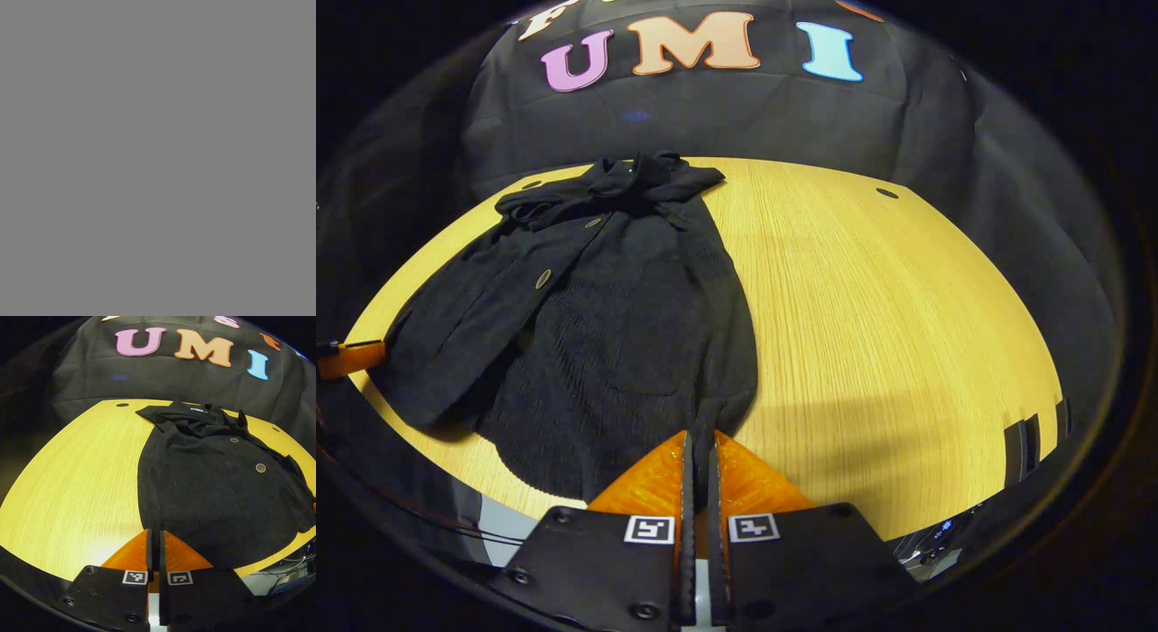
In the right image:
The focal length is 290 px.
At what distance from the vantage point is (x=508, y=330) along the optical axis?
0.17 metres

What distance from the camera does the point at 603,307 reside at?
0.660 feet

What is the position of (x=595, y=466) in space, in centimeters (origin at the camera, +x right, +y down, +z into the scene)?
(-7.2, 8.8, 11.8)

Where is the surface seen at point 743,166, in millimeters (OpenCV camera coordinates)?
(26, -359, 540)

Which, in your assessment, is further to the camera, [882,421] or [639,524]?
[882,421]

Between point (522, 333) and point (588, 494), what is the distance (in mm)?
145

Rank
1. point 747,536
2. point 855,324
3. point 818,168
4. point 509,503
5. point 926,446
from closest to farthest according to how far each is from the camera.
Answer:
point 747,536 < point 509,503 < point 926,446 < point 855,324 < point 818,168

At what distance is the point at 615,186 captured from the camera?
11.74 inches

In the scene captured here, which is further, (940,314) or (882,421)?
(940,314)

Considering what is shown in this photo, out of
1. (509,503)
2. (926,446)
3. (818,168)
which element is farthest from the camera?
(818,168)

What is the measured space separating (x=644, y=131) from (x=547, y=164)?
361 mm

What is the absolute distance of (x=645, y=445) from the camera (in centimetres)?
13.5

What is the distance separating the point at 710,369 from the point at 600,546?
5.24 inches

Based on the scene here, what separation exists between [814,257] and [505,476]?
337 mm

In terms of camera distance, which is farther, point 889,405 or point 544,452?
point 889,405

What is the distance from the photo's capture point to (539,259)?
23.4cm

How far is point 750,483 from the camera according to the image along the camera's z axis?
9.3 cm

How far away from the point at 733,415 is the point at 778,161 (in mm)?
796

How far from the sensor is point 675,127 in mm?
648

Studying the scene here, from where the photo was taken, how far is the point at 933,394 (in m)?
0.18

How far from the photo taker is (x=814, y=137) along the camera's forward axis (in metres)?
0.63

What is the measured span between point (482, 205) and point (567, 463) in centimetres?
73.2

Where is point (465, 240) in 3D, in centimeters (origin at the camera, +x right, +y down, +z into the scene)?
(-44.5, -16.7, 30.8)
